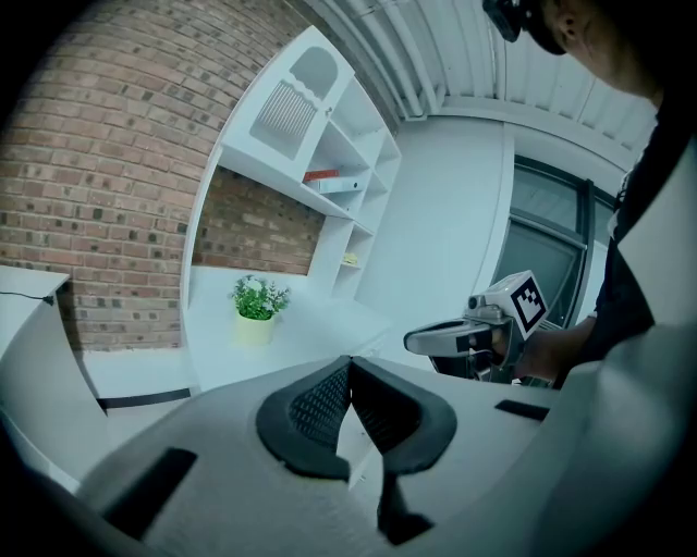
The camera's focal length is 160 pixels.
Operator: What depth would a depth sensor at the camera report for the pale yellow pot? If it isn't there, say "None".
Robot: approx. 15.7 inches
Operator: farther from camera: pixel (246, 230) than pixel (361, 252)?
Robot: no
